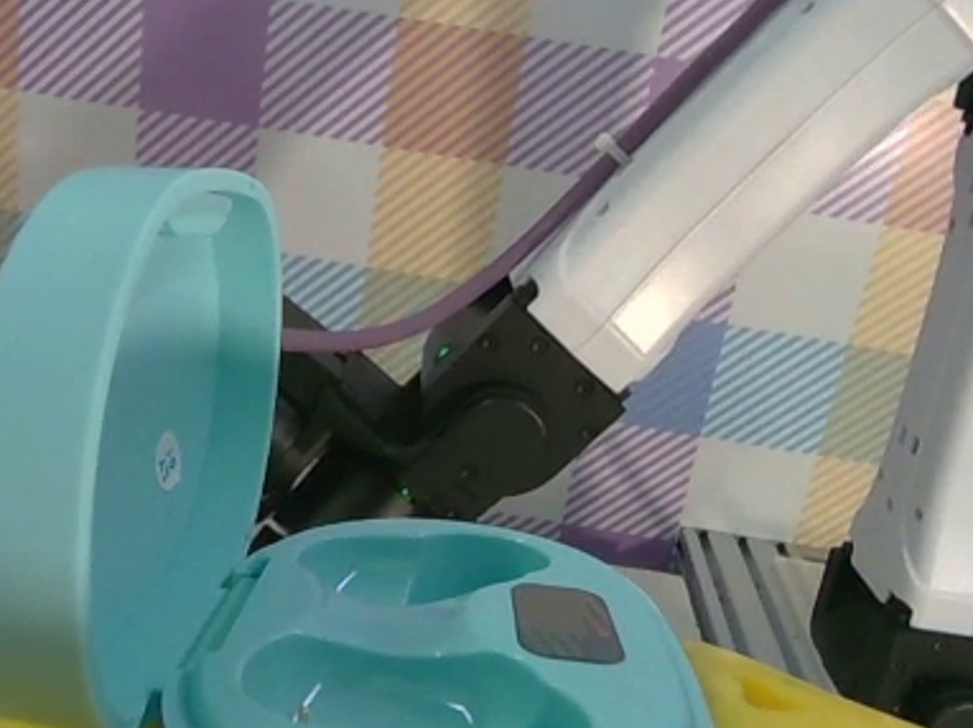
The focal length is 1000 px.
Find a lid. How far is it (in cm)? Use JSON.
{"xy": [171, 301], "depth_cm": 9.1}
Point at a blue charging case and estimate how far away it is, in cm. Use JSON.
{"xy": [436, 726], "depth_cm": 7.7}
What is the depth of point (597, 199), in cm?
35.0
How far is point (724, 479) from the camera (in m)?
0.755
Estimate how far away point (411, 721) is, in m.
0.077
